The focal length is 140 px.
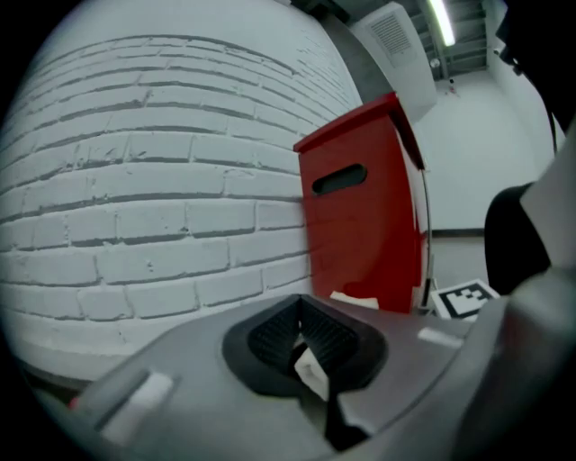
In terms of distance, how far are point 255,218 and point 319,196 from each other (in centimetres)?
12.7

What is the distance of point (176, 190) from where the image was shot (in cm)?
17.6

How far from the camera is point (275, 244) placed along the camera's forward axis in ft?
0.918

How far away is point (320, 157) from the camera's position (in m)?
0.214

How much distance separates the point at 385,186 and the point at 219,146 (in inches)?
11.06

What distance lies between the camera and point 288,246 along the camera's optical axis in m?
0.298

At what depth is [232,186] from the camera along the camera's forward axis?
0.231 metres

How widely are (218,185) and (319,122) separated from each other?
39.2 cm

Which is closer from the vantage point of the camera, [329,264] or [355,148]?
[355,148]

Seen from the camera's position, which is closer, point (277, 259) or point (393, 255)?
point (393, 255)

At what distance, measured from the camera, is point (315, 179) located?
23.1 centimetres

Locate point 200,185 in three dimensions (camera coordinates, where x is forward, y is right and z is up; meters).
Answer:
(0.198, -0.155, 0.073)

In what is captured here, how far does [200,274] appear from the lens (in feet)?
0.637

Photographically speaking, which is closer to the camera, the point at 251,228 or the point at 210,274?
the point at 210,274

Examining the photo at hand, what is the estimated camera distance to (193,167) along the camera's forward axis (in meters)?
0.190

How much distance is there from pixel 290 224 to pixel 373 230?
6.93 inches

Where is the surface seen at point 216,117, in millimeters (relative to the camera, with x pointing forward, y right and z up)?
(205, -151, 223)

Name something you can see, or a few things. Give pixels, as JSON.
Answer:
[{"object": "white brick wall", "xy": [153, 207]}]
